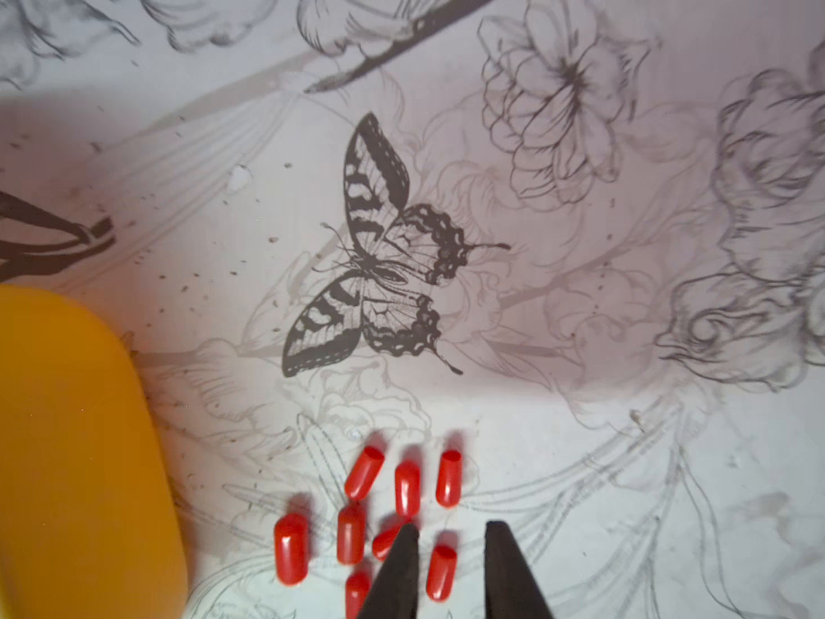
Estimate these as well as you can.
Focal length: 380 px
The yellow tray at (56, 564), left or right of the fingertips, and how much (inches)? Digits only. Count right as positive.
-4.0
